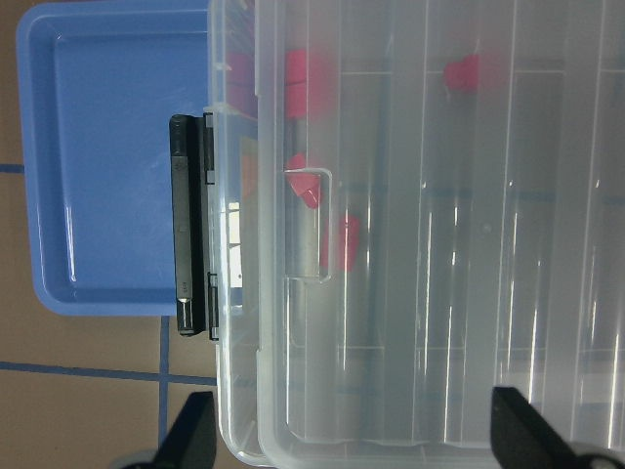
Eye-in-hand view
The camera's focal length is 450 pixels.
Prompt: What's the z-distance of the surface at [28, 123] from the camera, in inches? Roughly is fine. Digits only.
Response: 19

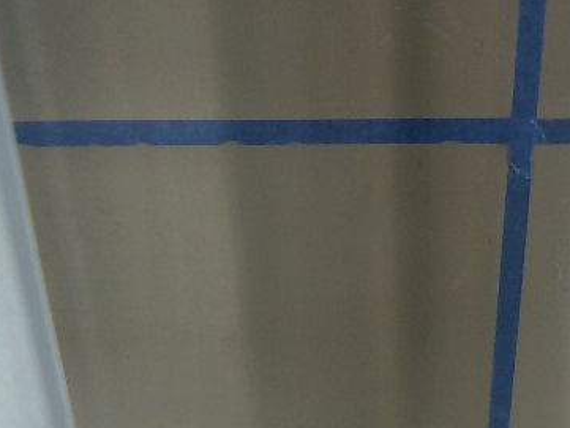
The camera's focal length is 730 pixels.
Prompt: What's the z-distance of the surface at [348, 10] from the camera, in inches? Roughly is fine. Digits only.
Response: 11

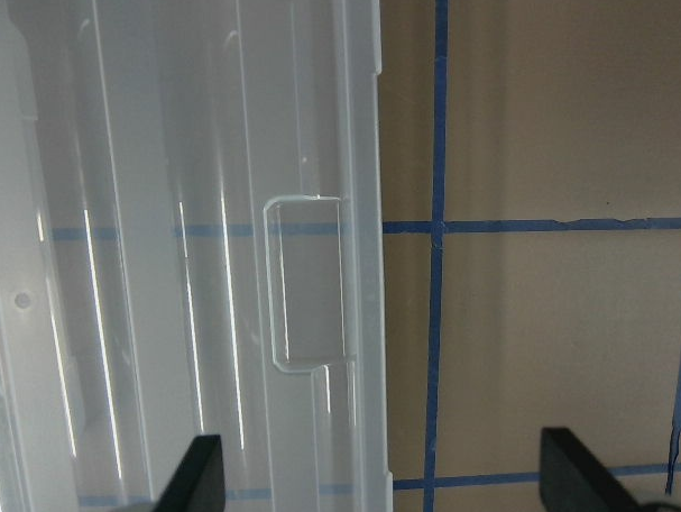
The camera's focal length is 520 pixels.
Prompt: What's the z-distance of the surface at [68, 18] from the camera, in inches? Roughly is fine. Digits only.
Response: 15

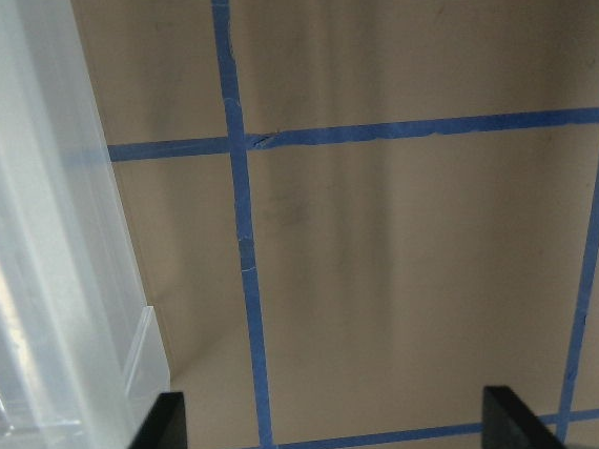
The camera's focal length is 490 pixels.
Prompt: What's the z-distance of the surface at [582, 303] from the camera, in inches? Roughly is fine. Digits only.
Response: 14

